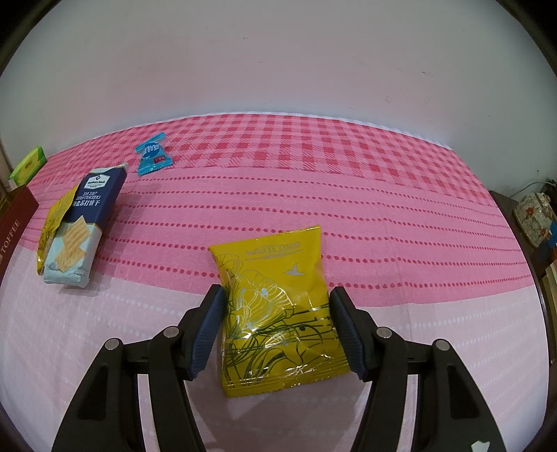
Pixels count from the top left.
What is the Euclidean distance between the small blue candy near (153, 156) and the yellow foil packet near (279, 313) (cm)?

The distance is about 21.8 cm.

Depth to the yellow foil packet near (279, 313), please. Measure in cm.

Roughly 9.9 cm.

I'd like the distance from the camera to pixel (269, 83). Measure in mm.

Roughly 279 mm.

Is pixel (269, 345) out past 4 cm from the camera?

Yep.

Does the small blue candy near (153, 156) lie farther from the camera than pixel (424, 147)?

Nope.

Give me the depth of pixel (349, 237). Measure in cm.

15.4 cm from the camera.

